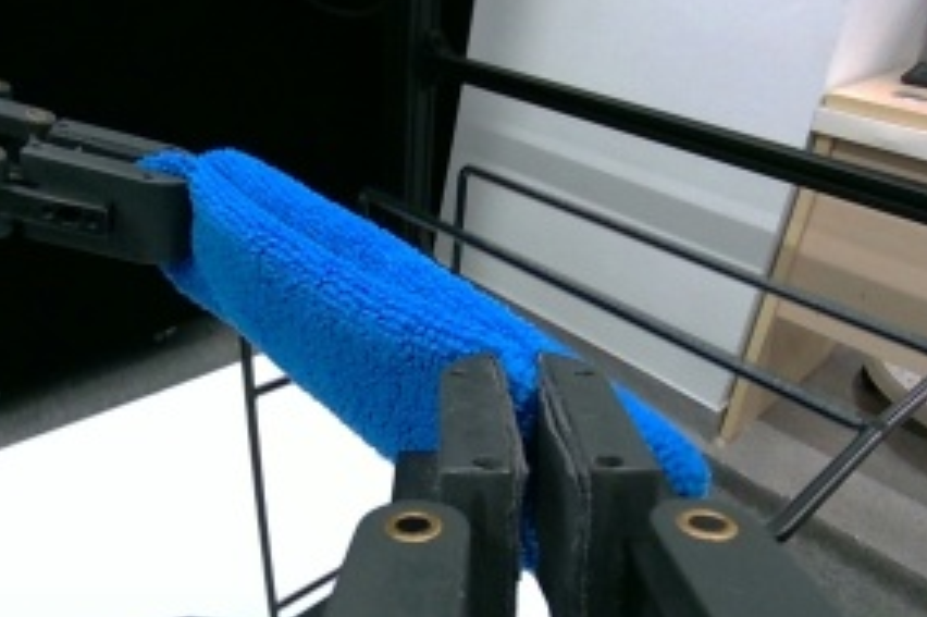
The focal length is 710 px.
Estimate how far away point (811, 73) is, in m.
1.159
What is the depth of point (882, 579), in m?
1.259
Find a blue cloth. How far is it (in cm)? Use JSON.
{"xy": [344, 305], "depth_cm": 13.4}
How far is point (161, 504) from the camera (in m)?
0.479
